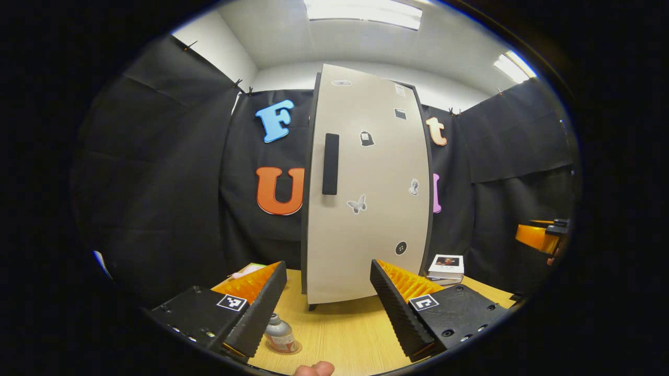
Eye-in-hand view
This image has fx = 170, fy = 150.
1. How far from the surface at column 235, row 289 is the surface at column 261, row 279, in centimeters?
about 2.5 cm
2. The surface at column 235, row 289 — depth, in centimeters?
about 7.7 cm
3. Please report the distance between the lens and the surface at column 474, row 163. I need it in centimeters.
about 89.9 cm
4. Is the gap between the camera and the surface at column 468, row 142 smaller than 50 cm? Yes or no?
no
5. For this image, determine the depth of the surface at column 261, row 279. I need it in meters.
about 0.099 m
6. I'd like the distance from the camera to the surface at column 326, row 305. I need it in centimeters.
about 46.1 cm
